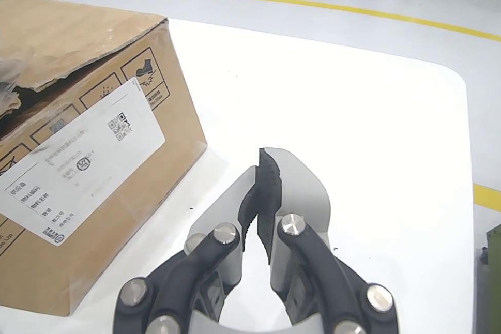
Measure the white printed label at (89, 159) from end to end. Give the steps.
True size ≈ 12.8 cm
Edges: (15, 222), (150, 108)
Size in the image = sqrt((150 - 15)^2 + (222 - 108)^2) = 177 px
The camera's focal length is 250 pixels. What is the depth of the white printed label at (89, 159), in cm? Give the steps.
Depth = focal length * true size / size in the image = 250 * 12.8 / 177 = 18.1 cm
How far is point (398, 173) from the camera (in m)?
0.296
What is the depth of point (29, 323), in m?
0.219
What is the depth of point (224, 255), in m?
0.080
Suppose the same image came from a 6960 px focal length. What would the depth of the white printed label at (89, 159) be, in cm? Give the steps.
Depth = focal length * true size / size in the image = 6960 * 12.8 / 177 = 503.3 cm
